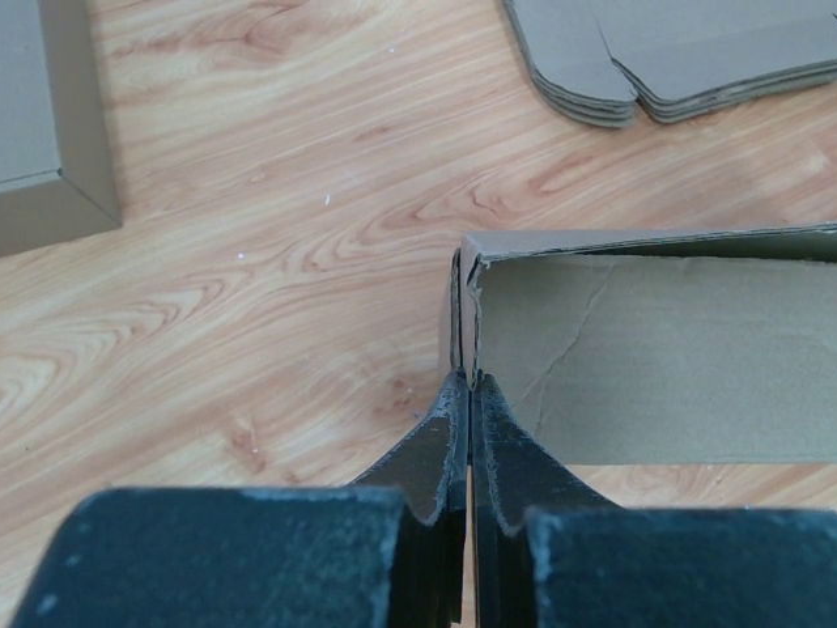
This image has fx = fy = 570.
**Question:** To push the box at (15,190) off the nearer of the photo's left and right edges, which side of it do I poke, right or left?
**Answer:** right

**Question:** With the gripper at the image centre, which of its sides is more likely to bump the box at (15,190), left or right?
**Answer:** left

